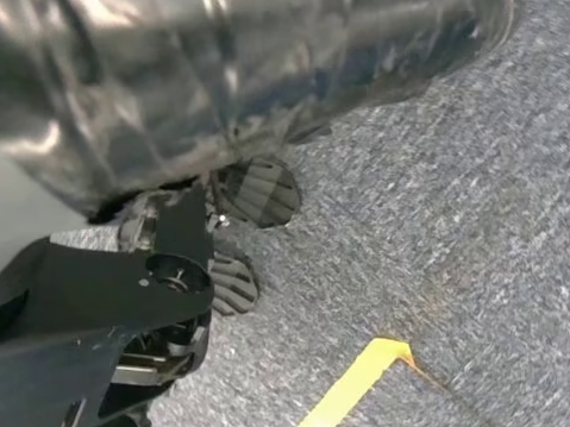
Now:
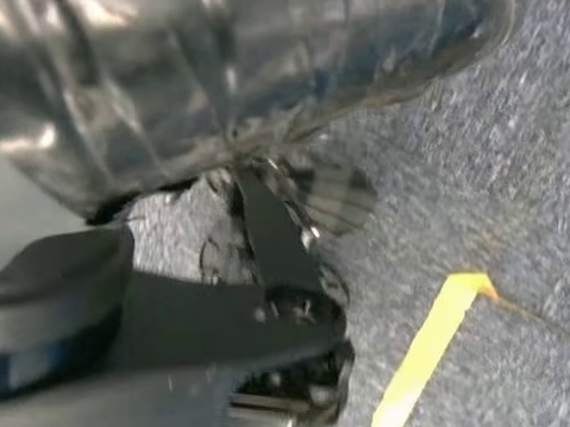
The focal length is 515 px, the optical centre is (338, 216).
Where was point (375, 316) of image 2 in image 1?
[300, 360]
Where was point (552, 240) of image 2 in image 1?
[471, 326]
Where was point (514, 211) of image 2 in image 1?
[444, 294]
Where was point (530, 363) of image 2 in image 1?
[431, 425]
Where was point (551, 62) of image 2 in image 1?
[501, 174]
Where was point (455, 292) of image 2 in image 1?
[376, 353]
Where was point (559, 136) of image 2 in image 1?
[495, 238]
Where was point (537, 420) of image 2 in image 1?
out of view
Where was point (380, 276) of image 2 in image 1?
[311, 326]
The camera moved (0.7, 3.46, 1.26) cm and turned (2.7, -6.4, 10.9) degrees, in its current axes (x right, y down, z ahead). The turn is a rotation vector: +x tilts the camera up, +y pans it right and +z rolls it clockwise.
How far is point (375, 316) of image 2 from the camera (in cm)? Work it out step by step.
Same point in image 1: (300, 360)
Lens distortion: small
Corrected for the turn = (300, 360) rotated by (-2.7, 6.4, -10.9) degrees = (388, 386)
Disparity in y = 386 − 316 = 70 px
Pixels from centre = 386 − 216 = 170 px
Depth = (focal length × move down − pixels from centre × move ahead) ÷ disparity = (515 × 3.46 − 170 × 1.26) ÷ 70 = (1781.9 − 214.2) ÷ 70 = 1567.7 ÷ 70 = 22.4 cm
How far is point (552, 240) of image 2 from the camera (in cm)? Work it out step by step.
Same point in image 1: (471, 326)
Lens distortion: small
Corrected for the turn = (471, 326) rotated by (-2.7, 6.4, -10.9) degrees = (558, 322)
Disparity in y = 322 − 240 = 82 px
Pixels from centre = 322 − 216 = 106 px
Depth = (focal length × move down − pixels from centre × move ahead) ÷ disparity = (515 × 3.46 − 106 × 1.26) ÷ 82 = (1781.9 − 133.56) ÷ 82 = 1648.34 ÷ 82 = 20.1 cm
